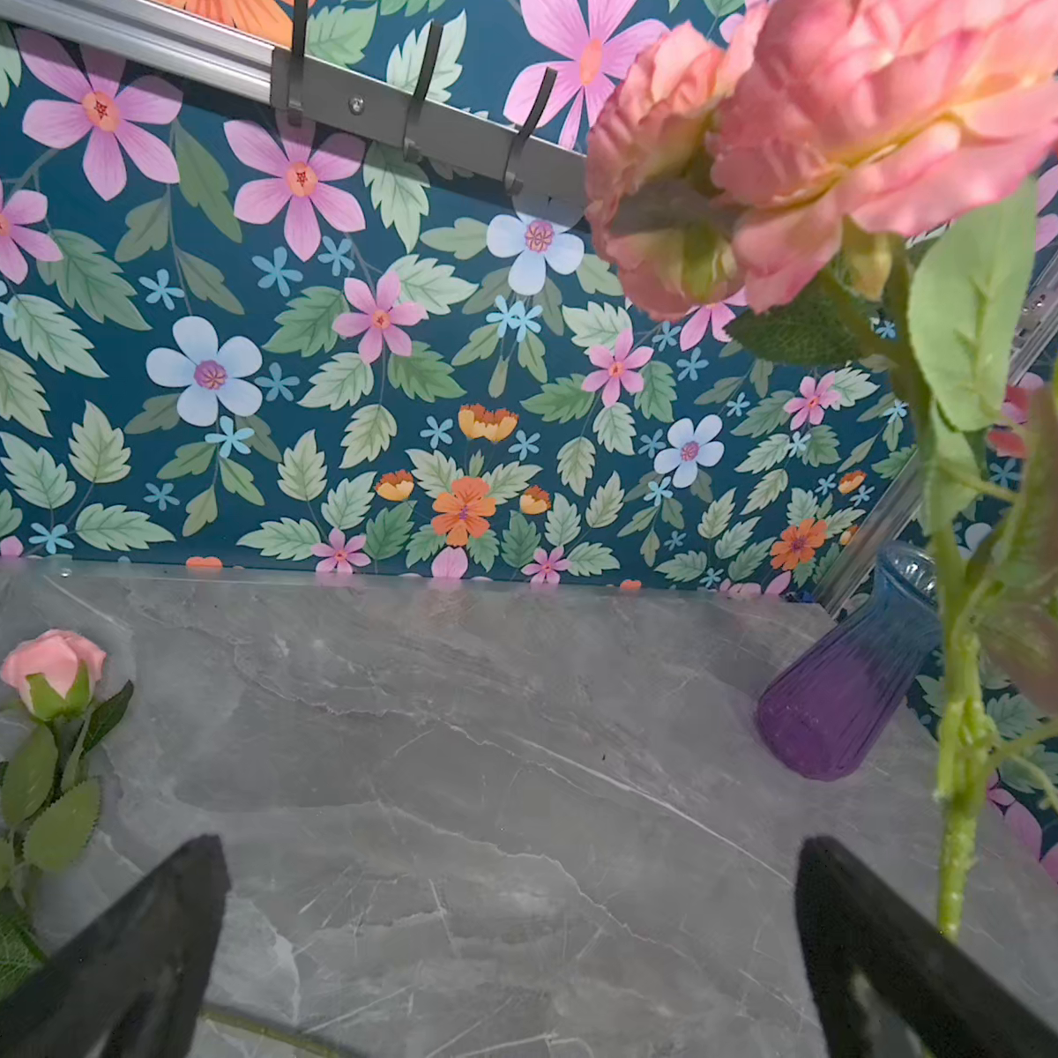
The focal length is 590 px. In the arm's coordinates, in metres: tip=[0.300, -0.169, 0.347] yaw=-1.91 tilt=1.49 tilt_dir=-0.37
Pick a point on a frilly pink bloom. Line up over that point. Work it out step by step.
Frilly pink bloom: pixel (848, 137)
Where the gripper would land: below the image
Gap right in the image ≈ 0.033 m
Gap up in the image ≈ 0.083 m
Image right, in the arm's axes = (cos(yaw), sin(yaw)) = (cos(-1.91), sin(-1.91)) = (-0.333, -0.943)
Image up, in the arm's axes = (-sin(yaw), cos(yaw)) = (0.943, -0.333)
Move = gap right · image right + gap up · image up = 0.033 · (-0.333, -0.943) + 0.083 · (0.943, -0.333) = (0.067, -0.059) m
Target = tip + move = (0.300, -0.169) + (0.067, -0.059) = (0.367, -0.228) m
Length of the move = √(0.067² + (-0.059)²) = 0.089 m
Lined up before moving (within 0.02 m)? 0.089 ≥ 0.02, so no
